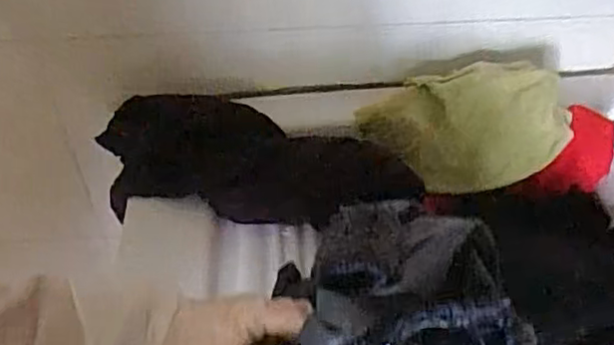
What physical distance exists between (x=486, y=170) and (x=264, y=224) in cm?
21.6

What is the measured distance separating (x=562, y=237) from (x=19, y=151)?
568 mm

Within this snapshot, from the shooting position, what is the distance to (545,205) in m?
0.64

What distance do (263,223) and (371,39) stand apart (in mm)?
211

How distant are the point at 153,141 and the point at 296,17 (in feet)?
0.60

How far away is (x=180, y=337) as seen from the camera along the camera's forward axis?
14.95 inches

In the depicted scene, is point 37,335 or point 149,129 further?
point 149,129

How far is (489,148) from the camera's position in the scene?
61.0 centimetres

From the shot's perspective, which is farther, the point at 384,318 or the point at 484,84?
the point at 484,84

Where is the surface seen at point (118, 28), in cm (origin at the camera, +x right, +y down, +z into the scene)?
(-18.0, -13.8, 62.7)

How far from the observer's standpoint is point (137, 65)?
0.65m

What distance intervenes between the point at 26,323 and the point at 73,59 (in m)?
0.36

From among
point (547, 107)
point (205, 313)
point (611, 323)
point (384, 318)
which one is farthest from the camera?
point (547, 107)

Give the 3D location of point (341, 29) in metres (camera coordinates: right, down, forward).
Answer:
(0.034, -0.140, 0.641)

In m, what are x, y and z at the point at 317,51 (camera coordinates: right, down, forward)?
(0.011, -0.122, 0.660)

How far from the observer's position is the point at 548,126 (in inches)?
23.47

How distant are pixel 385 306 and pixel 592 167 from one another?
375mm

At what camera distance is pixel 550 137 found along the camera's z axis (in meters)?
0.60

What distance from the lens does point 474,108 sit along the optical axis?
0.60m

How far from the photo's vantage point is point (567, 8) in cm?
63.7

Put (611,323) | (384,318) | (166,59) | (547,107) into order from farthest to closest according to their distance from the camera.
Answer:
(166,59), (547,107), (611,323), (384,318)

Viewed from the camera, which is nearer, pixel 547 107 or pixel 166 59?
pixel 547 107

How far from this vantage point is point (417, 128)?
0.62 meters
